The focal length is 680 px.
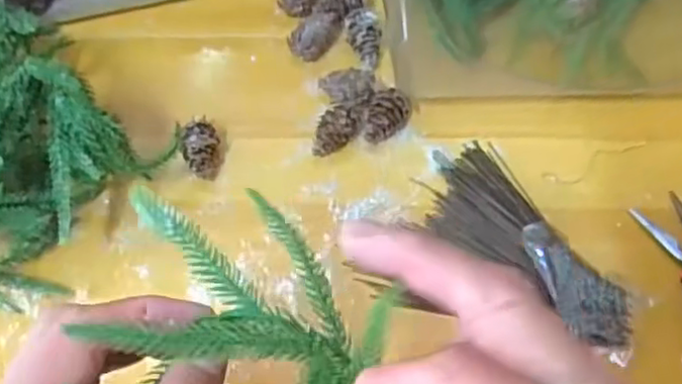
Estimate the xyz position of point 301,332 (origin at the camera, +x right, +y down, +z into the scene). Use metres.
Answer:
(-0.013, 0.047, 0.224)

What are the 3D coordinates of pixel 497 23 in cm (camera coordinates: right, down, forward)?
(10.2, -11.0, 45.3)

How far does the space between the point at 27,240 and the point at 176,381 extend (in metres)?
0.212

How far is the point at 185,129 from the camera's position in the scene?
0.406m

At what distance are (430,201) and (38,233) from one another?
0.227 meters

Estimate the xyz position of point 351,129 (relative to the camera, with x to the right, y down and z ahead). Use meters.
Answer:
(0.006, -0.037, 0.410)

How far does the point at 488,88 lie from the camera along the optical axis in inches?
17.15

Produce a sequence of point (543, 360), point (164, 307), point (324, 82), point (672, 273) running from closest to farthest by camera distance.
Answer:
point (543, 360), point (164, 307), point (672, 273), point (324, 82)

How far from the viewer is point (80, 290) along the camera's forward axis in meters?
0.386

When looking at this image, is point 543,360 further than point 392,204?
No

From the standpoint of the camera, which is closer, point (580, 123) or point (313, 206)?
point (313, 206)

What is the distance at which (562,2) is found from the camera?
41.7cm

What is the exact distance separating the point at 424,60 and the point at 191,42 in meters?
0.160

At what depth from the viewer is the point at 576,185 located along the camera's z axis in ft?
1.335

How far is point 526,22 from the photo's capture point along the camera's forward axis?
17.46 inches

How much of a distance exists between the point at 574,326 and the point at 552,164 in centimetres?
10.6

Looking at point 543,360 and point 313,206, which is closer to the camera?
point 543,360

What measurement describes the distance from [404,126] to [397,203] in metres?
0.052

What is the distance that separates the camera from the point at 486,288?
0.603 feet

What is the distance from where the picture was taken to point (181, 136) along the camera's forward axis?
1.326 feet

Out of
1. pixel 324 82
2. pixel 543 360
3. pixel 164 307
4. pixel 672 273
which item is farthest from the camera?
pixel 324 82

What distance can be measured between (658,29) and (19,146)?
16.65 inches

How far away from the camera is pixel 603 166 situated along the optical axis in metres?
0.412
